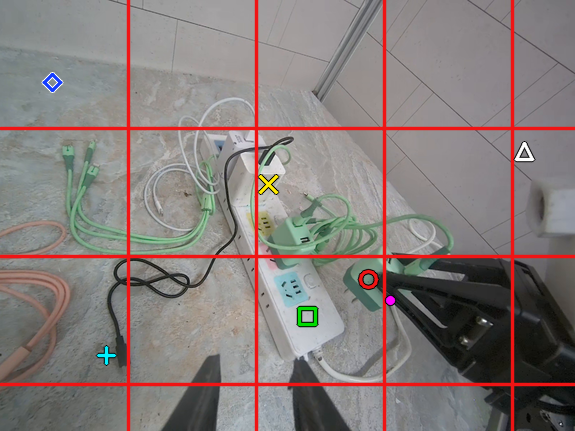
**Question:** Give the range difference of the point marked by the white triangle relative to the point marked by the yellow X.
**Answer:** About 25.4 centimeters

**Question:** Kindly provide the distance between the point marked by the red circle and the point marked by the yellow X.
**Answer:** About 14.8 centimeters

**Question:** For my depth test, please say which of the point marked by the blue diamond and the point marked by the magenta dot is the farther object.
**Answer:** The point marked by the blue diamond

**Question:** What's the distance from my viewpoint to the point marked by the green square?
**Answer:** About 26.3 centimeters

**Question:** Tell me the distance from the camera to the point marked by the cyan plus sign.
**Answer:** About 17.5 centimeters

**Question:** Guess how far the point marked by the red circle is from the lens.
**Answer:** About 22.7 centimeters

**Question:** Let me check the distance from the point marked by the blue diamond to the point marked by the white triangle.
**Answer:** About 82.1 centimeters

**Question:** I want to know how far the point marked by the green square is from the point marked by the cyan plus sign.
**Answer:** About 19.1 centimeters

